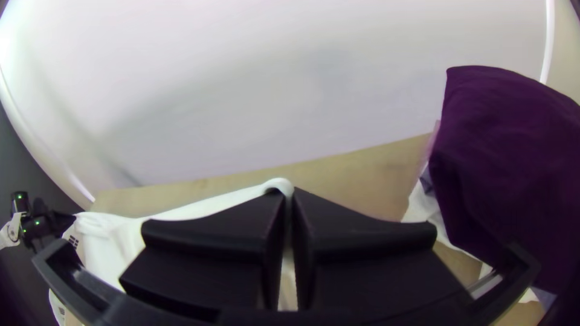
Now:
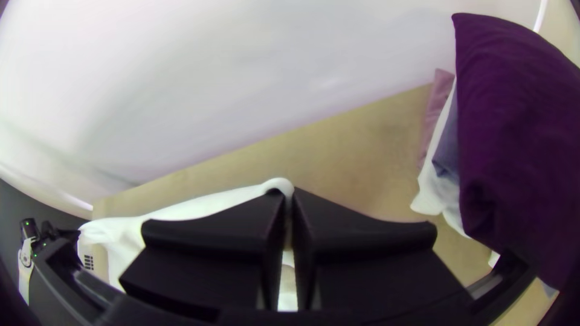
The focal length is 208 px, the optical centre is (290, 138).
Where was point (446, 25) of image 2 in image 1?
hidden
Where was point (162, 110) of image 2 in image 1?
[200, 125]
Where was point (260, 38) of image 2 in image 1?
[296, 82]
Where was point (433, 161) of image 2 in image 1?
[421, 178]
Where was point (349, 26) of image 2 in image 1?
[368, 82]
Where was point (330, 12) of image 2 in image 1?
[354, 68]
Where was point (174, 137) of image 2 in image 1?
[201, 153]
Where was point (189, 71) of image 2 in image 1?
[233, 96]
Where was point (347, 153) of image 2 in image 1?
[352, 181]
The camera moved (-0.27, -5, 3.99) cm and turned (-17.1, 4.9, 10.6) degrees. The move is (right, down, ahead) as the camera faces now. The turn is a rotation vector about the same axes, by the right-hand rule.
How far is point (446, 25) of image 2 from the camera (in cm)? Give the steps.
Same point in image 1: hidden, so can't triangulate
Depth ≈ 21.6 cm
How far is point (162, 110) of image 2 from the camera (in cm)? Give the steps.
Same point in image 1: (200, 125)
Lens distortion: too large to triangulate
Depth ≈ 30.0 cm
